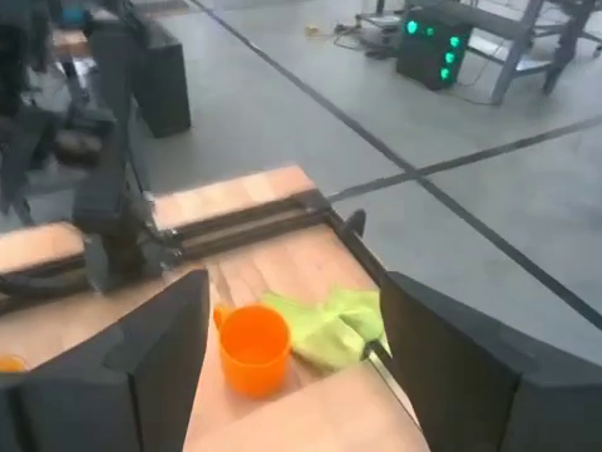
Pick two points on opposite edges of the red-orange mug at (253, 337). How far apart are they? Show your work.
True size ≈ 11.3 cm
Edges: (250, 304), (260, 396)
Apparent size = √((260 - 250)² + (396 - 304)²) = 93 px
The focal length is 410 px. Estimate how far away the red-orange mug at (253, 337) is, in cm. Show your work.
Depth = focal length · true size / apparent size = 410 · 11.3 / 93 = 49.8 cm
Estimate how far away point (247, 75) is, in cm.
347.6
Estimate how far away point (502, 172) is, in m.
2.488
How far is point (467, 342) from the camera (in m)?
0.071
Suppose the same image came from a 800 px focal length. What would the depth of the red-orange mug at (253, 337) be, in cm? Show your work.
Depth = focal length · true size / apparent size = 800 · 11.3 / 93 = 97.2 cm
